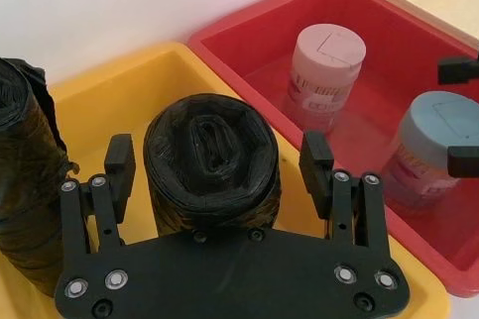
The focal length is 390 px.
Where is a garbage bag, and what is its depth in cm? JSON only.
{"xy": [209, 171], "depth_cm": 13.3}
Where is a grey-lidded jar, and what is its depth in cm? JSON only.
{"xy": [437, 133], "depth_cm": 23.1}
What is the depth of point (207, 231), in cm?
12.7
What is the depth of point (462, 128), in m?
0.232
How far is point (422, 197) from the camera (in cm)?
26.1
